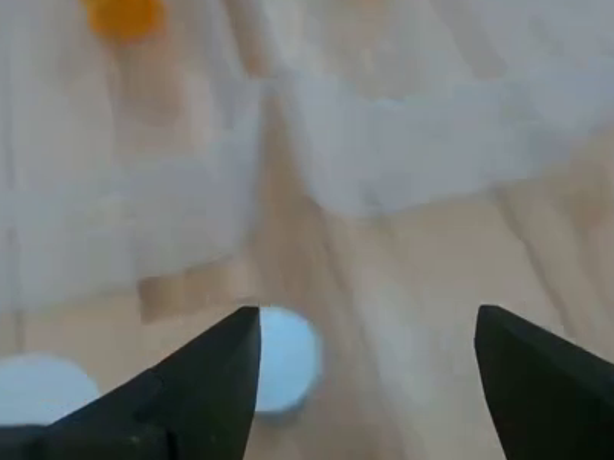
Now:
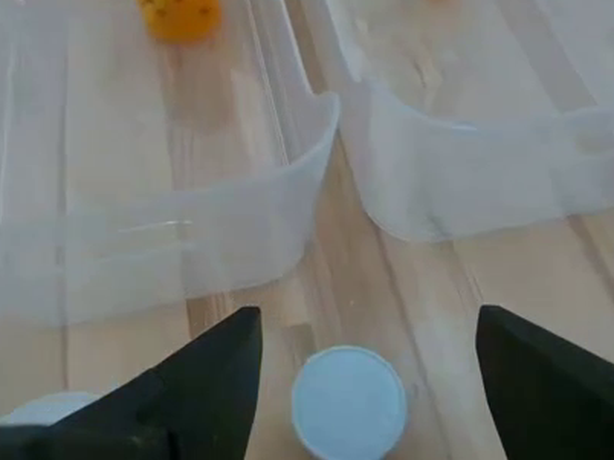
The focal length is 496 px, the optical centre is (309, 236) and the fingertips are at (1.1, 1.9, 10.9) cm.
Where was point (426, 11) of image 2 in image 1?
[361, 3]
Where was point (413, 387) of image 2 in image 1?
[353, 355]
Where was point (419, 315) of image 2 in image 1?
[358, 290]
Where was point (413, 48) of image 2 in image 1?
[348, 37]
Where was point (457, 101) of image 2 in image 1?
[387, 82]
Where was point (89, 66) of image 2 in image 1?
[34, 63]
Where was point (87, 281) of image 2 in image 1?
[40, 266]
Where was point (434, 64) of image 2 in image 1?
[367, 51]
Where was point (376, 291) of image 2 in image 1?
[317, 268]
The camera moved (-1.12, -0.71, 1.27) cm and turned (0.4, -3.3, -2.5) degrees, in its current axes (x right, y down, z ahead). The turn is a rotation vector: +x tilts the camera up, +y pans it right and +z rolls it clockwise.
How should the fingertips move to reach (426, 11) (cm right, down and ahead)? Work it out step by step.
Match in image 1: (361, 3)
Lens distortion: small
Corrected for the turn = (361, 3) rotated by (-0.4, 3.3, 2.5) degrees = (400, 8)
Parallax in x = 400 − 426 = -26 px
Pixels from centre = 400 − 309 = 91 px
Depth = (focal length × move right − pixels from centre × move ahead) / parallax = (496 × (-1.12) − 91 × 1.27) / (-26) = (-555.52 − 115.57) / (-26) = -671.09 / (-26) = 25.8 cm
Right of the camera = (x − centre x) × depth / focal length = (426 − 309) × 25.8 / 496 = 6.1 cm
Down from the camera = (y − centre y) × depth / focal length = (11 − 236) × 25.8 / 496 = -11.7 cm
From the fingertips = (right, down, depth) − fingertips = (6.1, -11.7, 25.8) − (1.1, 1.9, 10.9) = (5.0, -13.6, 14.9) cm
If I closed now, would that point be between the fingertips? no
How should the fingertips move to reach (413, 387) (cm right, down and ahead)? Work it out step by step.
Match in image 1: (353, 355)
Lens distortion: small
Corrected for the turn = (353, 355) rotated by (-0.4, 3.3, 2.5) degrees = (377, 362)
Parallax in x = 377 − 413 = -36 px
Pixels from centre = 377 − 309 = 68 px
Depth = (focal length × move right − pixels from centre × move ahead) / parallax = (496 × (-1.12) − 68 × 1.27) / (-36) = (-555.52 − 86.36) / (-36) = -641.88 / (-36) = 17.8 cm
Right of the camera = (x − centre x) × depth / focal length = (413 − 309) × 17.8 / 496 = 3.7 cm
Down from the camera = (y − centre y) × depth / focal length = (387 − 236) × 17.8 / 496 = 5.4 cm
From the fingertips = (right, down, depth) − fingertips = (3.7, 5.4, 17.8) − (1.1, 1.9, 10.9) = (2.6, 3.5, 6.9) cm
If I closed now, would that point be between the fingertips? no
